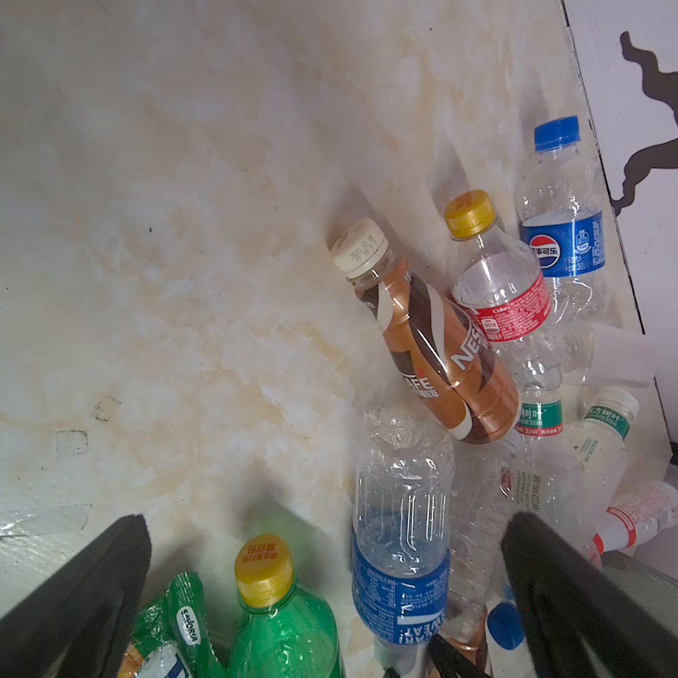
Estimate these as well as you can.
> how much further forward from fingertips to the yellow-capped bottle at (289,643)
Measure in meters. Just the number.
0.046
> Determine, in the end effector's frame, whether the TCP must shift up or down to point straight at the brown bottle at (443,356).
down
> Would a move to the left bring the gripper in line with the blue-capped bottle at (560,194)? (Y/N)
N.
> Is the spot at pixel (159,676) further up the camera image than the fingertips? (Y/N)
N.
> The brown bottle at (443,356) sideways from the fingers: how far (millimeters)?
right 74
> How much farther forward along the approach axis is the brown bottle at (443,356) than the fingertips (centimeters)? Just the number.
13.2
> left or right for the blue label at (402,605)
right
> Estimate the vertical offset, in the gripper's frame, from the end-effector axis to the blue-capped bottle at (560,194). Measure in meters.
up 0.038
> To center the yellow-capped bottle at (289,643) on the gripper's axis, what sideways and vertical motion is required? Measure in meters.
left 0.017, then down 0.141
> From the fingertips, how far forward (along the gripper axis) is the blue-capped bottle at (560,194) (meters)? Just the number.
0.249
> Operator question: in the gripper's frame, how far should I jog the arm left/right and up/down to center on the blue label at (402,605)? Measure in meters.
right 0.049, then down 0.157
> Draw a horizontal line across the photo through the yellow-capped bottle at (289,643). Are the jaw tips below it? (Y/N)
N.
